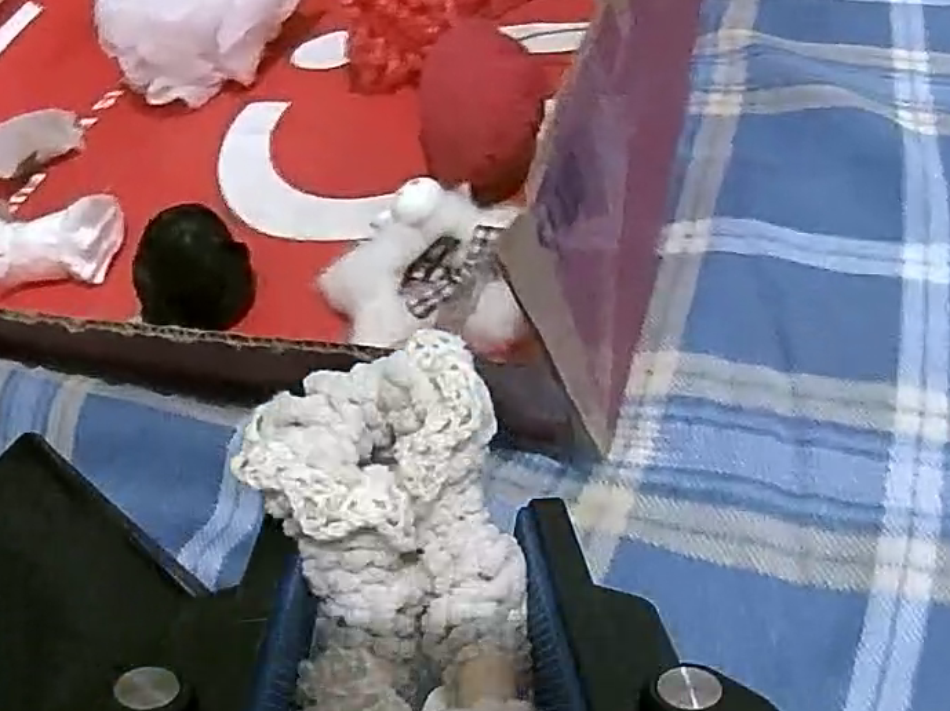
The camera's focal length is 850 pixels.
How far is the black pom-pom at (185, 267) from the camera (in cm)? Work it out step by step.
True span ≈ 3.4 cm
Endpoints: (133, 267), (251, 267)
Apparent span = 251 − 133 = 118 px
Depth = focal length × true span / apparent span = 850 × 3.4 / 118 = 24.5 cm
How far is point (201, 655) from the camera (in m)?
0.08
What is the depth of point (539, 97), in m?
0.23
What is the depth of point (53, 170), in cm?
35.9
